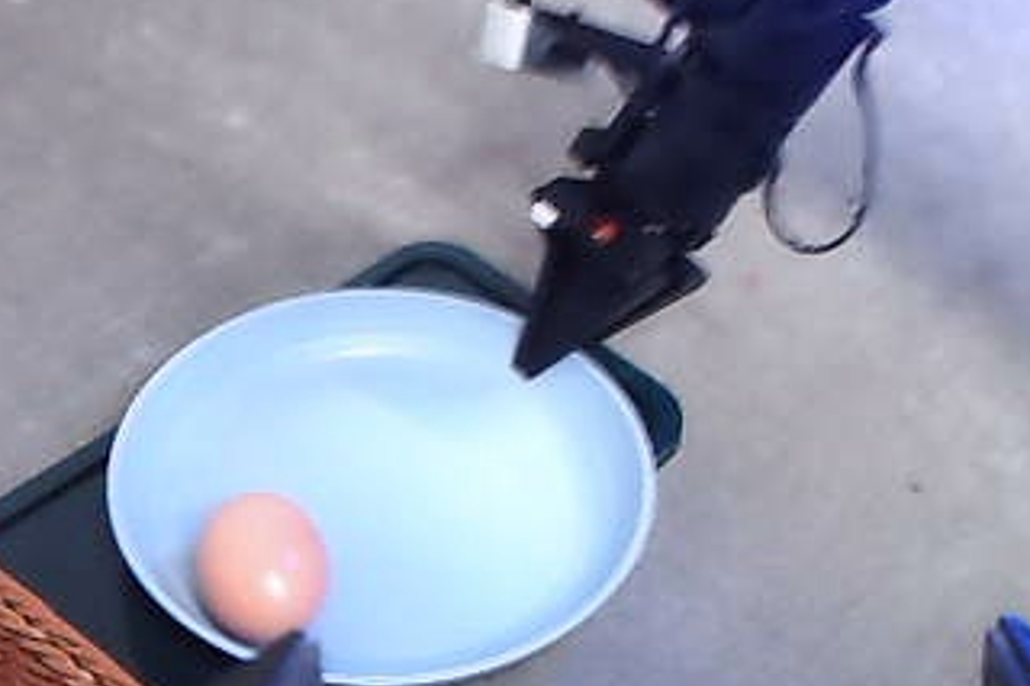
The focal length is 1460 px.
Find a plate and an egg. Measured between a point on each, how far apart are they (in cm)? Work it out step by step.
Plate: pixel (481, 497), depth ≈ 58.7 cm
Egg: pixel (259, 555), depth ≈ 51.9 cm
Difference in the image plane ≈ 7.0 cm
Depth difference = 58.7 - 51.9 = 6.8 cm
Total distance = sqrt(difference in the image plane^2 + depth difference^2) = sqrt(7.0^2 + 6.8^2) = 9.8 cm
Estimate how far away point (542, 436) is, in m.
0.614
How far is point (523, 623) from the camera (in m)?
0.546
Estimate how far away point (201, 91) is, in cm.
74.4
